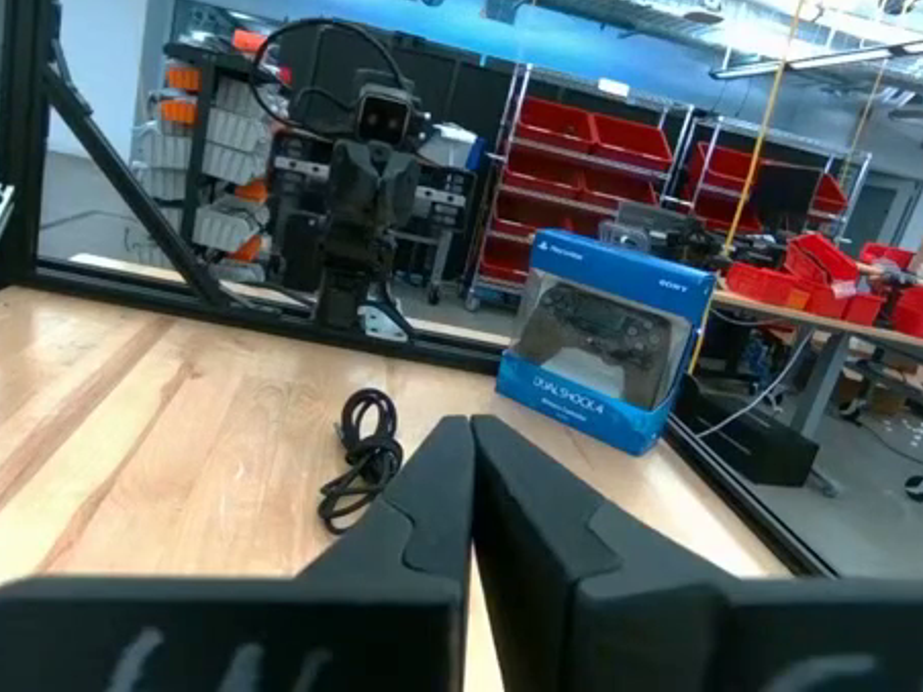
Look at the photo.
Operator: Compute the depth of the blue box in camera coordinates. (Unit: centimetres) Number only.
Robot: 64.3
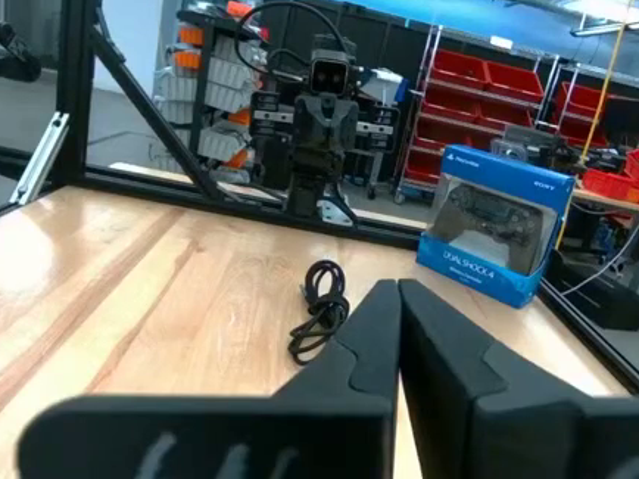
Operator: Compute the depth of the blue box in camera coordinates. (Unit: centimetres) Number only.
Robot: 64.3
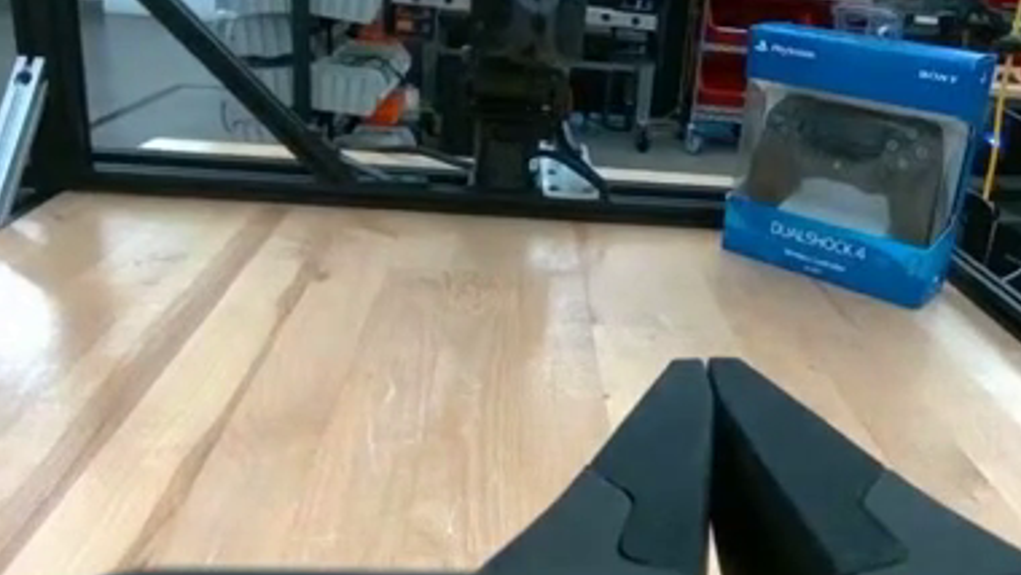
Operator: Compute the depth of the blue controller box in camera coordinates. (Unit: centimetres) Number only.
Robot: 62.3
